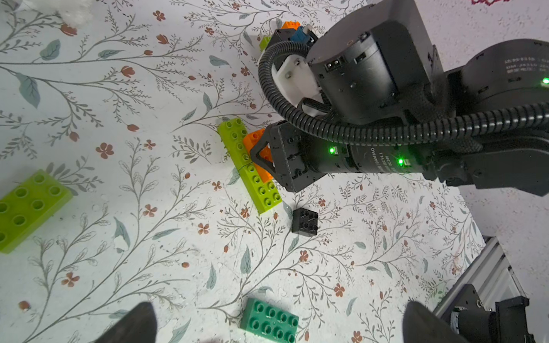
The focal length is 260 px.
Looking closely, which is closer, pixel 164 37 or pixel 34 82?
pixel 34 82

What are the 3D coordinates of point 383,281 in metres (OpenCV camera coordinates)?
(0.182, 0.171, 0.427)

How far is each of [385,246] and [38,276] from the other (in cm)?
46.2

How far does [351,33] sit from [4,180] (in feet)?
1.067

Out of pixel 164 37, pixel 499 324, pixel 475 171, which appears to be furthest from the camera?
pixel 499 324

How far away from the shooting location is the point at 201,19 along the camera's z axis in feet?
1.378

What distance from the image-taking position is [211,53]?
40.6cm

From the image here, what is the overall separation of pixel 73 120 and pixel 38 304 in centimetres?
17.0

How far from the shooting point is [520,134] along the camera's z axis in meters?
0.142

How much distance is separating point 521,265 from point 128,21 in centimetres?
96.1

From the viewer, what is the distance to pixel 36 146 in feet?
0.880

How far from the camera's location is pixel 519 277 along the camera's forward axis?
0.641 metres

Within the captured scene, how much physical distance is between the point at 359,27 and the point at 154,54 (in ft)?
1.002

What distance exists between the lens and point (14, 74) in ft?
0.910

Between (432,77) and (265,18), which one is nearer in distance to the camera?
(432,77)

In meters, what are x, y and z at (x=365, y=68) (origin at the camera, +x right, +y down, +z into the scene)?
(0.055, -0.058, 0.153)

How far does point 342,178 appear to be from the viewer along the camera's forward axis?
456mm

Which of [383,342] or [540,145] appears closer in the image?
[540,145]

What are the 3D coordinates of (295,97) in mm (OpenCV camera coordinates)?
(21, -69, 255)

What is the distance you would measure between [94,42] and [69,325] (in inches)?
11.62

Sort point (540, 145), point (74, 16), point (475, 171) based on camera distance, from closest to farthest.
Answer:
point (540, 145) < point (475, 171) < point (74, 16)

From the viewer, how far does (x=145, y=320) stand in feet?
0.293

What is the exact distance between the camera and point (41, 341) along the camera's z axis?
227 millimetres
